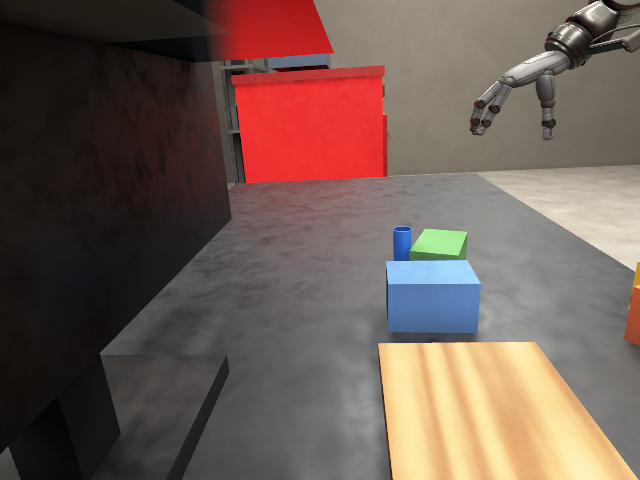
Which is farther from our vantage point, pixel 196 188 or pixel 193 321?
pixel 193 321

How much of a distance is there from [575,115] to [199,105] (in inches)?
259.80

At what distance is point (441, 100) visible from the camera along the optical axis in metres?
5.92

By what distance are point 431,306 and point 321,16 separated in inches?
234.72

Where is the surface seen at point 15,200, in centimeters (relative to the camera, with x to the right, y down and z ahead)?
(-21.6, -2.8, 29.7)

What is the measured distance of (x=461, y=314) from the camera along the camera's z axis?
61.1cm

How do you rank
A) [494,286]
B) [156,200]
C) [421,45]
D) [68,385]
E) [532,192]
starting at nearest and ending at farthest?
1. [68,385]
2. [156,200]
3. [494,286]
4. [532,192]
5. [421,45]

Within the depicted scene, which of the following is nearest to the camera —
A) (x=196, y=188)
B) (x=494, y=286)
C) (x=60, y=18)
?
(x=60, y=18)

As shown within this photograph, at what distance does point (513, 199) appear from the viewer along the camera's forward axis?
4.392 feet

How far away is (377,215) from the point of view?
1.25m

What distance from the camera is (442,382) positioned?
18.57 inches

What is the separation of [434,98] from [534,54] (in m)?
1.40

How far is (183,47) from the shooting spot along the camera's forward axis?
472mm

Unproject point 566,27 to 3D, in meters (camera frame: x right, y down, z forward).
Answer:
(0.331, -0.285, 0.560)

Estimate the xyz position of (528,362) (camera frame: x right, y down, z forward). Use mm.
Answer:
(248, 146, 497)

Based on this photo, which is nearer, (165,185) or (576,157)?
(165,185)

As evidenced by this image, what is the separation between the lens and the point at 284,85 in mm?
1980

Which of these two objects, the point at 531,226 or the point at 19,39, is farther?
the point at 531,226

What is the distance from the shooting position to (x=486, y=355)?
51.5 cm

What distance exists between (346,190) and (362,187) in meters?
0.08

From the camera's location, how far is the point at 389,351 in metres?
0.54

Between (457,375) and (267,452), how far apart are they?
228 mm

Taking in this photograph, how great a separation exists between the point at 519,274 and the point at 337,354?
42.9 centimetres
